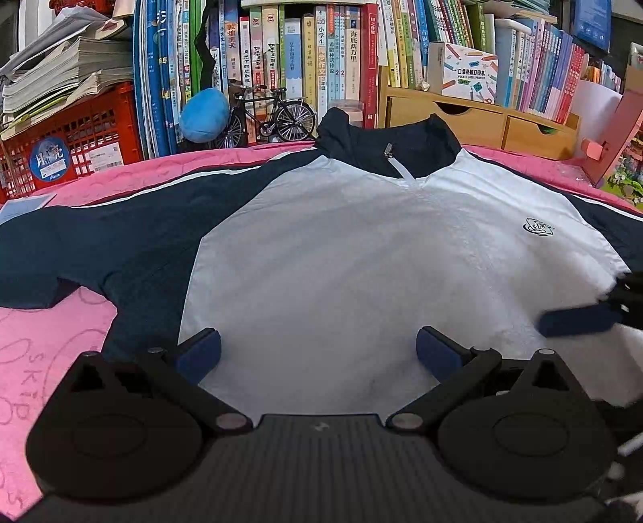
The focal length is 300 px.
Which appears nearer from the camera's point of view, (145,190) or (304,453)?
(304,453)

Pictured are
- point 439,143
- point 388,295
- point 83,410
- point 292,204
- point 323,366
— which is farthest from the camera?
point 439,143

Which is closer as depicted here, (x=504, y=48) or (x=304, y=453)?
(x=304, y=453)

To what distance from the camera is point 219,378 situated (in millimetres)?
129

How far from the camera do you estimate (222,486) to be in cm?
4.0

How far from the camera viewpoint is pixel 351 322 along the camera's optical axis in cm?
15.6

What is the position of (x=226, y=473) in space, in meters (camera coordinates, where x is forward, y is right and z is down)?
(0.043, -0.017, 0.039)

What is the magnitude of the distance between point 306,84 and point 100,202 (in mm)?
338

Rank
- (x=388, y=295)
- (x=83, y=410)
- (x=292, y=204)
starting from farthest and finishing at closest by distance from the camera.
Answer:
1. (x=292, y=204)
2. (x=388, y=295)
3. (x=83, y=410)

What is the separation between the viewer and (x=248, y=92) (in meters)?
0.38

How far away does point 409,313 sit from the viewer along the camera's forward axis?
0.522 feet

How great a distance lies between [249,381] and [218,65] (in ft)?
1.37

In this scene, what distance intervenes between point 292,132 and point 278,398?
0.40m

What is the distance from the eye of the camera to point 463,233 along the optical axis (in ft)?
0.73

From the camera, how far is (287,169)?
0.985 ft

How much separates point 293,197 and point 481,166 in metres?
0.22

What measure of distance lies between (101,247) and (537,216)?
0.41 meters

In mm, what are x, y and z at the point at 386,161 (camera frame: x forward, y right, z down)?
(340, 78, -119)

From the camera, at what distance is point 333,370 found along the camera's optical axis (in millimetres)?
135

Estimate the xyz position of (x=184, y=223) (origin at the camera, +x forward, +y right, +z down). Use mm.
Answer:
(228, -112, -31)

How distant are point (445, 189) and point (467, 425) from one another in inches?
10.80

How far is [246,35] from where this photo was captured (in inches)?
12.86

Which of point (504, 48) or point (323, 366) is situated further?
point (504, 48)
